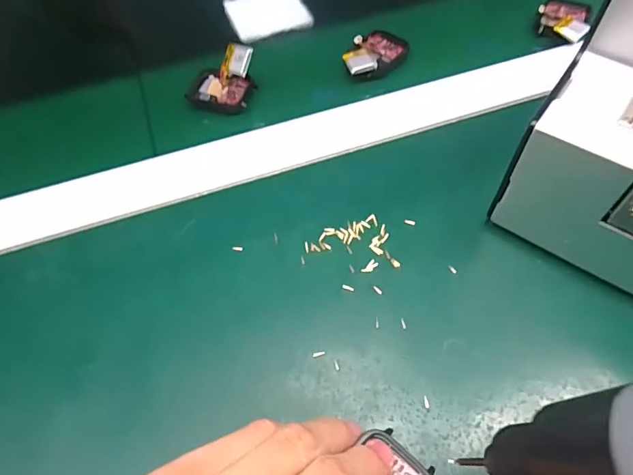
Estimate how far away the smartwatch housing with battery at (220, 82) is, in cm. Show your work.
Edges: (231, 42), (231, 115)
True size ≈ 5.1 cm
Apparent size = 115 − 42 = 73 px
Focal length ≈ 460 px
Depth = focal length × true size / apparent size = 460 × 5.1 / 73 = 32.1 cm
